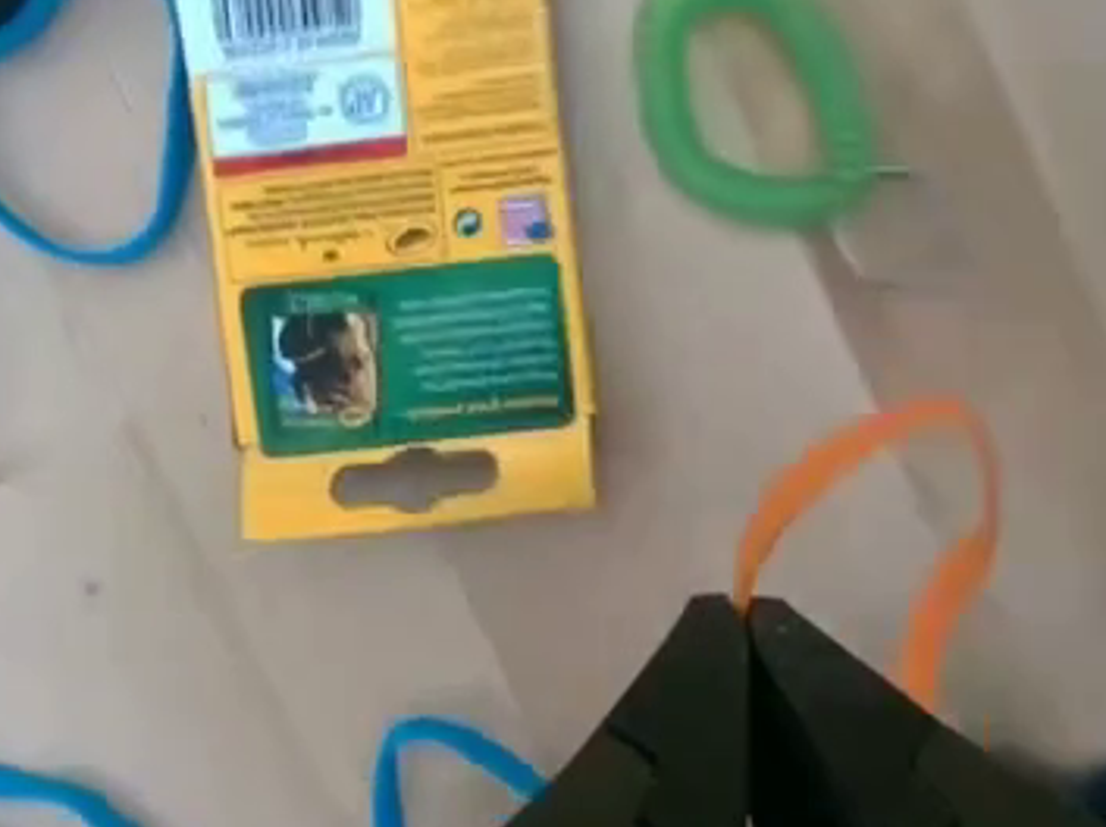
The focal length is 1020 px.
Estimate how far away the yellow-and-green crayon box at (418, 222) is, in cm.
19.8
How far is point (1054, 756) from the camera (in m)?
0.21
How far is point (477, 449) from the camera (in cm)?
19.6
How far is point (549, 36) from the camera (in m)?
0.19
